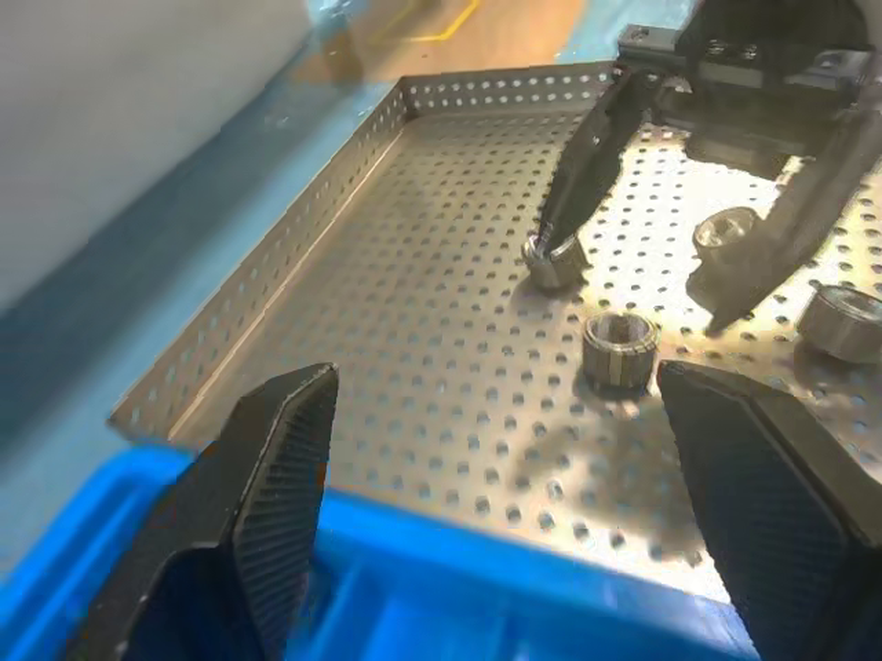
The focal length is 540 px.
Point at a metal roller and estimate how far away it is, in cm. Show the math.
Location: (620, 343)
Edge pixels: (583, 350), (655, 350)
Span in pixels = 655 − 583 = 72 px
True span ≈ 3.3 cm
Depth = focal length × true span / span in pixels = 540 × 3.3 / 72 = 24.8 cm
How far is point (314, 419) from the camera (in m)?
0.089
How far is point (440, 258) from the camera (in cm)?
37.2
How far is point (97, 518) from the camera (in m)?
0.229
